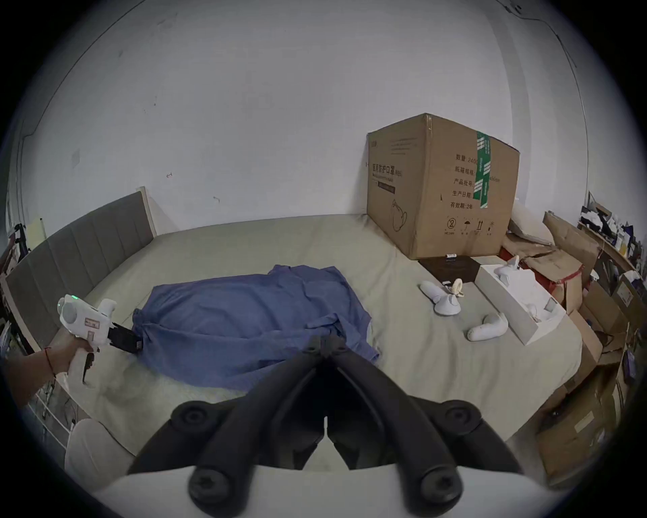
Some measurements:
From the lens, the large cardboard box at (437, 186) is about 0.51 m away.
